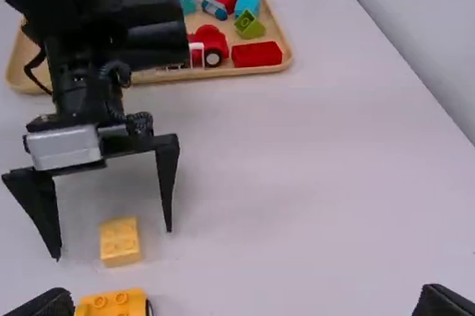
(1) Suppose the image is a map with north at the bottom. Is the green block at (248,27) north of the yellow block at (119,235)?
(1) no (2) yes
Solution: 1
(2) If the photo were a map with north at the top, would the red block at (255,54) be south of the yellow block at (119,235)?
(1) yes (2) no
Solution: 2
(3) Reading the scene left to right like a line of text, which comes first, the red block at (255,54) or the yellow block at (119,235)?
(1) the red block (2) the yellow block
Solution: 2
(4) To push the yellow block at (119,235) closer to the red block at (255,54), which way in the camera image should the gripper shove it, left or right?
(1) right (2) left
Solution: 1
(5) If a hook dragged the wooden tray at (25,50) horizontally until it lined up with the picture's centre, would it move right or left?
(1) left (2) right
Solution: 2
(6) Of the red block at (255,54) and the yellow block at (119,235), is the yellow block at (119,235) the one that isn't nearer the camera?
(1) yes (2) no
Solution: 2
